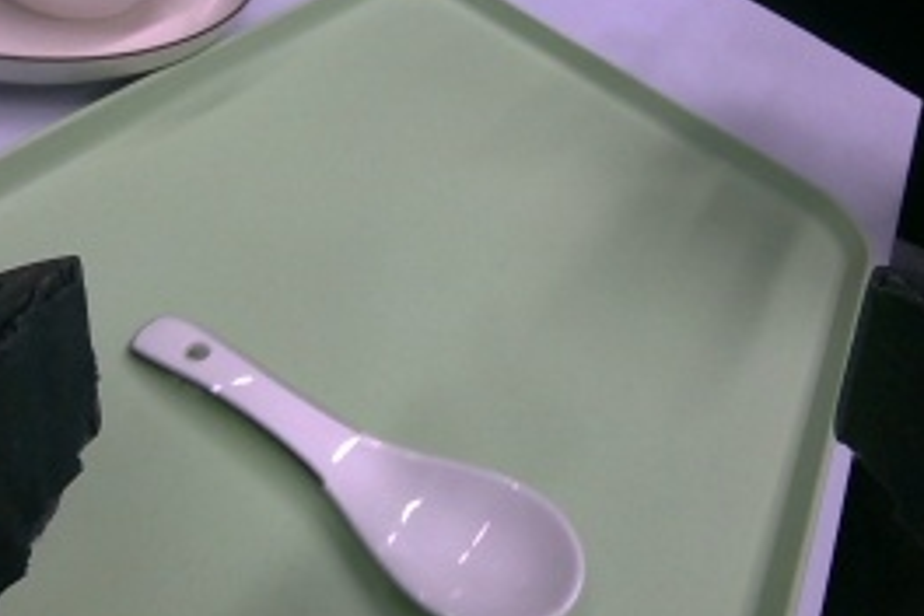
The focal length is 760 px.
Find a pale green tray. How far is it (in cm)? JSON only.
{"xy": [495, 253], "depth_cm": 28.1}
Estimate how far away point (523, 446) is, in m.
0.23
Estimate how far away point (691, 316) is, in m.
0.29
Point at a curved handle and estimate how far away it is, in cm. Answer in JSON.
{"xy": [176, 344], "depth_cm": 21.2}
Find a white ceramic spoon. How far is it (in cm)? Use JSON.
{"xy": [474, 544], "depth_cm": 18.9}
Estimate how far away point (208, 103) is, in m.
0.29
